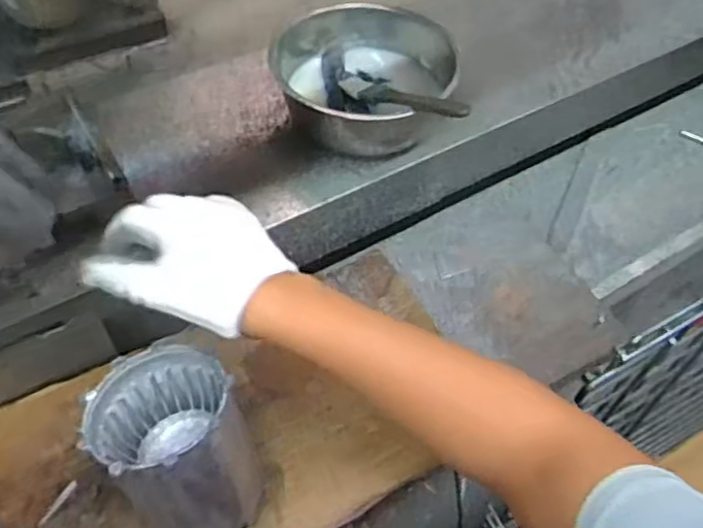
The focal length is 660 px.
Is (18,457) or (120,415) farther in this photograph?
(18,457)

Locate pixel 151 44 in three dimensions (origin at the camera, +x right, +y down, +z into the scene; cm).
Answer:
(-29.8, -32.8, 98.4)

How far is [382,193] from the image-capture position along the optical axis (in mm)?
687

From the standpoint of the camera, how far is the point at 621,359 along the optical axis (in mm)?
513

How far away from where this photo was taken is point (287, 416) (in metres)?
0.559

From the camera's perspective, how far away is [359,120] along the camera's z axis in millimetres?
634

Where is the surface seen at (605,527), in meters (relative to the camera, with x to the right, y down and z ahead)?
(0.132, 0.137, 0.346)

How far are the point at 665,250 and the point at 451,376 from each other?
429 millimetres

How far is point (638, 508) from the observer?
337 millimetres

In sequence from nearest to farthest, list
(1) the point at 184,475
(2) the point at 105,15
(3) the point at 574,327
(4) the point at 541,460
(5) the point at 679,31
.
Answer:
(4) the point at 541,460 → (1) the point at 184,475 → (3) the point at 574,327 → (5) the point at 679,31 → (2) the point at 105,15

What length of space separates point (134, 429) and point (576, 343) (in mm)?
380

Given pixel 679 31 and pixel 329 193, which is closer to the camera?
pixel 329 193

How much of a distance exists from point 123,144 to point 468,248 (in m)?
0.368

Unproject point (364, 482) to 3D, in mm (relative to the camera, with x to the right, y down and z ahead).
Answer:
(11, 170, 527)

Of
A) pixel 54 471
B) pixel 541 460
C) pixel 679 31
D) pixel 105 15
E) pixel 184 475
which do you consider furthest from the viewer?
pixel 105 15

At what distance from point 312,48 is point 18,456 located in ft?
1.599

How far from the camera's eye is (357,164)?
26.49 inches

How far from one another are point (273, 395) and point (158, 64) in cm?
61.5

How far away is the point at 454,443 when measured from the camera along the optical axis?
420mm

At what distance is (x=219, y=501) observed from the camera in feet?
1.515

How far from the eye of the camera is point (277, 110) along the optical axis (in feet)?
2.330

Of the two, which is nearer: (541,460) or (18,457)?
(541,460)

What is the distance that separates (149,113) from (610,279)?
0.529m
